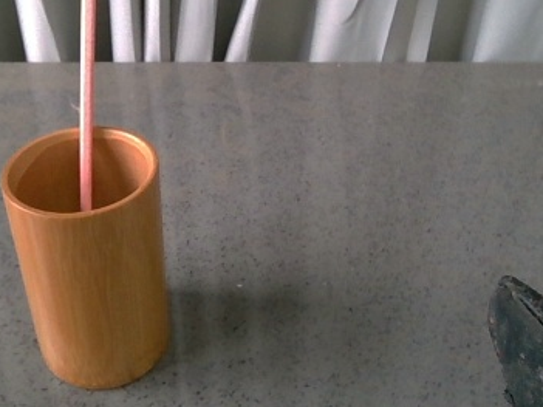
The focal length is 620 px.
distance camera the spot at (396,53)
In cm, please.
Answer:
71.5 centimetres
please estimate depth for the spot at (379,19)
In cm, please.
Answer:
67.5 centimetres
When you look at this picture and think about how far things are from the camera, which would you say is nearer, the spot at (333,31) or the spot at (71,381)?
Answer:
The spot at (71,381)
